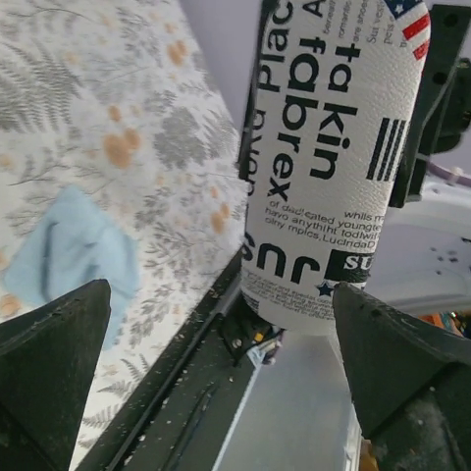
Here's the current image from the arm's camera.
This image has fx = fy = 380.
The gap between the jaw tips and the blue cloth at pixel (77, 247) is about 29 centimeters.
